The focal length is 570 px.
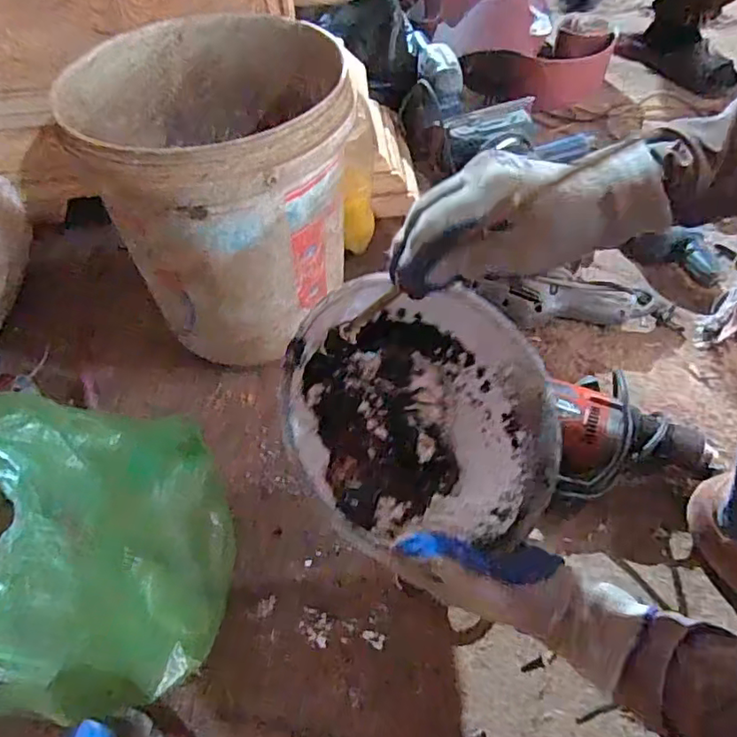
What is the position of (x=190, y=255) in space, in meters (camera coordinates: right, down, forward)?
(-0.187, -0.119, 0.590)

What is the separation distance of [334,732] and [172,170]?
20.26 inches

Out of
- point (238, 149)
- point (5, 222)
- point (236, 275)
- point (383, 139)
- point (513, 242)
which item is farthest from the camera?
point (383, 139)

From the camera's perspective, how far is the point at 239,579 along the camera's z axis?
0.59m

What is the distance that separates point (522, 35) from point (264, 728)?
1.20 metres

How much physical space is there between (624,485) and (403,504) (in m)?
0.35

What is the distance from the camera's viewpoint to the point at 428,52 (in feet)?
3.16

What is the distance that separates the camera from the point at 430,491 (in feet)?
1.47

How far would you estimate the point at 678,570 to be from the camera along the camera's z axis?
23.58 inches

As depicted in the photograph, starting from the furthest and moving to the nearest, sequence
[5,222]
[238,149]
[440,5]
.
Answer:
[440,5] > [5,222] > [238,149]

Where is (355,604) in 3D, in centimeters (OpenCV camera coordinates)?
(-1.3, 23.5, 58.5)

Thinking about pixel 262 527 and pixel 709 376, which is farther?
pixel 709 376

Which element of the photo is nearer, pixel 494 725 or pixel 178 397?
pixel 494 725

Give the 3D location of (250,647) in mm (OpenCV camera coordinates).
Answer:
(-113, 266, 557)

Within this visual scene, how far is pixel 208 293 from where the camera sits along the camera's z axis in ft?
2.11

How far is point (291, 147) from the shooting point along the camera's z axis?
519mm

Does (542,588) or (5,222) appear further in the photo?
(5,222)

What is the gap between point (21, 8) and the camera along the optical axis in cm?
71.9

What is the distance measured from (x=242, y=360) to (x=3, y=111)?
53.0 centimetres

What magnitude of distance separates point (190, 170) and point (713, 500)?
0.59 metres

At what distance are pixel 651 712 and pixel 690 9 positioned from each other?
1.36 meters

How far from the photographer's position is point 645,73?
3.887 feet

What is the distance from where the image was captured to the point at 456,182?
0.33 meters
